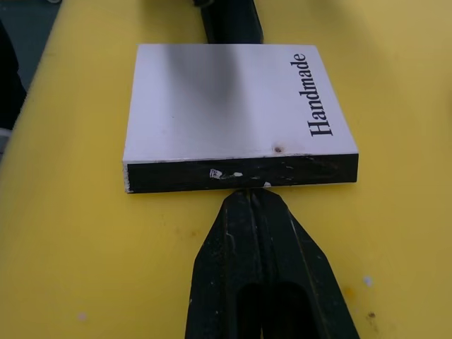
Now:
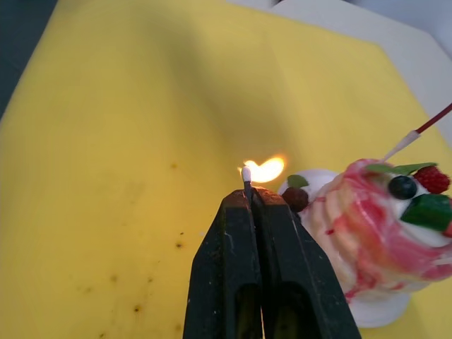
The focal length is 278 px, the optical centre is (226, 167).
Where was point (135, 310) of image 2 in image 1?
hidden
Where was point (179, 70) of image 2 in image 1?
out of view
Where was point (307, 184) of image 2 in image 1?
out of view
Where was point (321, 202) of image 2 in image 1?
out of view
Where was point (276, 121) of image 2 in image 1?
out of view
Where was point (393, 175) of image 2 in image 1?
out of view
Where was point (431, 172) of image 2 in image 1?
out of view
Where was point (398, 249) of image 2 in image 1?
out of view
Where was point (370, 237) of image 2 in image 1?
out of view
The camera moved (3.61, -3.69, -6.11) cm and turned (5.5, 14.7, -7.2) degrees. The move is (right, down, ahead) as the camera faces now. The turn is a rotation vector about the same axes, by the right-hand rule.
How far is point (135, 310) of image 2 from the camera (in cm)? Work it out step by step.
In image 1: hidden, so can't triangulate
Depth ≈ 14.8 cm
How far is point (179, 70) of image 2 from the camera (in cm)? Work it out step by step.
In image 1: out of view, so can't triangulate
Depth ≈ 26.6 cm
